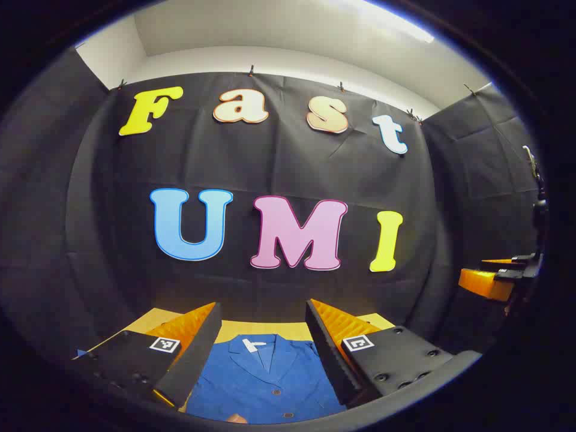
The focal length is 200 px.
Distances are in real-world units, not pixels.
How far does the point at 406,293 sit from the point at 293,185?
868mm

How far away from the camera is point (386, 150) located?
0.796 meters

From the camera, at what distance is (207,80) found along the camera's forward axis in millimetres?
660

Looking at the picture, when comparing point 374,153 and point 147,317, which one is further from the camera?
point 374,153

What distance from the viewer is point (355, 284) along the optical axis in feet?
2.478

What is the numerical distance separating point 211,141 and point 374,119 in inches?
30.82

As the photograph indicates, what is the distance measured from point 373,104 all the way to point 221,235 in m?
1.073

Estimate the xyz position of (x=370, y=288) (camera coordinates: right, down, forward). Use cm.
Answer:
(39.1, 37.2, 77.0)

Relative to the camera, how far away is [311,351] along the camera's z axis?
472 millimetres

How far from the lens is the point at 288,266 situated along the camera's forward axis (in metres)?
0.721

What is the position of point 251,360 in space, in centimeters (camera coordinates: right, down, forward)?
(-8.4, 46.4, 39.0)

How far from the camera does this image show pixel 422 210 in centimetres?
83.2

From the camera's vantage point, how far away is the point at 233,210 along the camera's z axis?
27.16 inches

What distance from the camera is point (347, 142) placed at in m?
0.762

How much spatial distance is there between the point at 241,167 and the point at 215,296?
1.953 feet

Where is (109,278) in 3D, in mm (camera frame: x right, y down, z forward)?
(-807, 325, 548)

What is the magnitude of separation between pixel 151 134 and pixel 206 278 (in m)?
0.757

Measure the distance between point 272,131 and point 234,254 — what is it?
1.900 ft

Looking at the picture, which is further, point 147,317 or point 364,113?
point 364,113

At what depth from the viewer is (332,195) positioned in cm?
74.1

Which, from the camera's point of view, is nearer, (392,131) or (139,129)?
(139,129)
